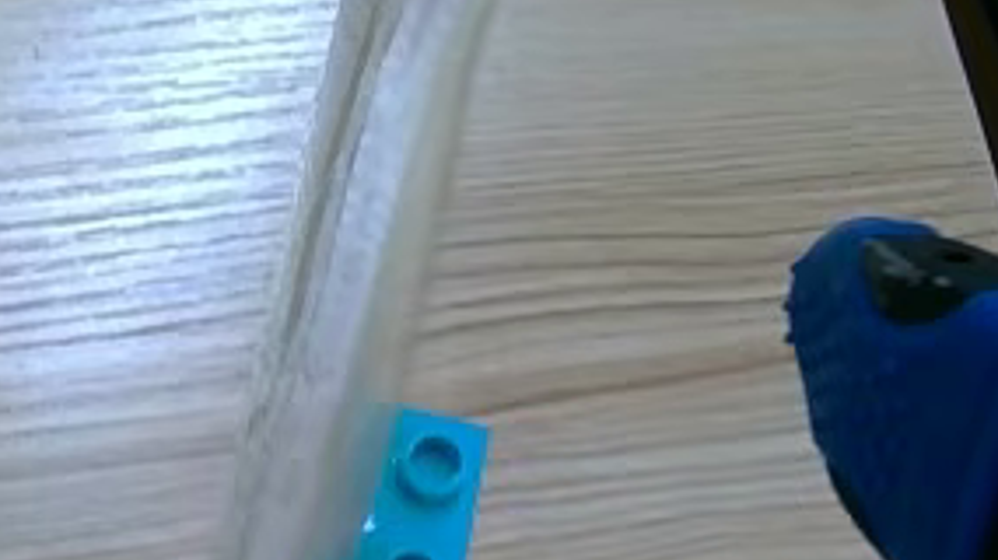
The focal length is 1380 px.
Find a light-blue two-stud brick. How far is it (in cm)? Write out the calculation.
Position in the image: (411, 537)
Edge pixels: (362, 521), (468, 542)
Size in pixels = sqrt((468 - 362)^2 + (542 - 521)^2) = 108 px
Physical size: about 1.5 cm
Distance from the camera = focal length * physical size / size in pixels = 1380 * 1.5 / 108 = 19.2 cm
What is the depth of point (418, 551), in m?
0.188
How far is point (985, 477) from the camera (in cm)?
9.4
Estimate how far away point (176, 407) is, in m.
0.228
